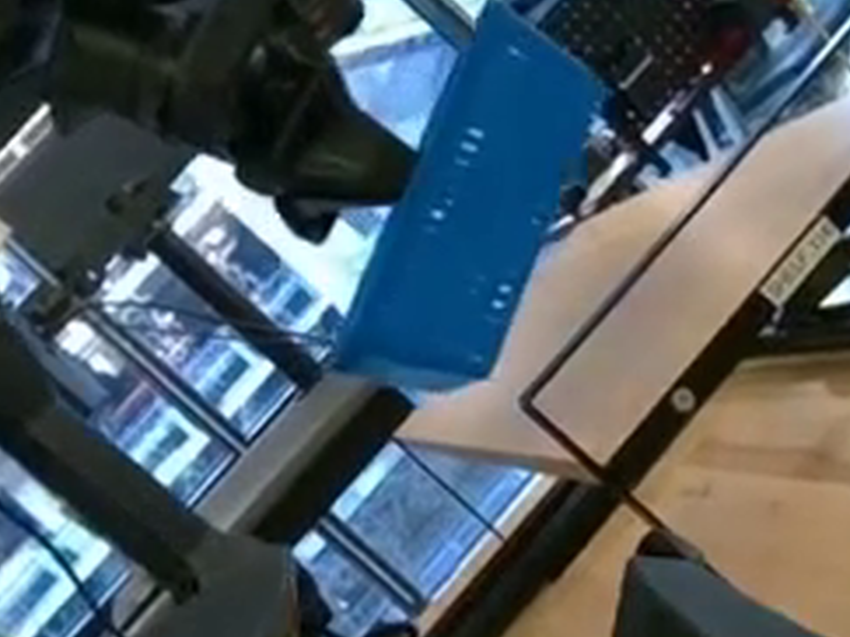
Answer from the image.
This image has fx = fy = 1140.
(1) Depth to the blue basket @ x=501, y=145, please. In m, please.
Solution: ~0.474 m.
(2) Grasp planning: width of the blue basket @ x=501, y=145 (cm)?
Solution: ~6.5 cm.
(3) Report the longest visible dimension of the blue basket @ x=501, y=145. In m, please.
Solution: ~0.158 m.
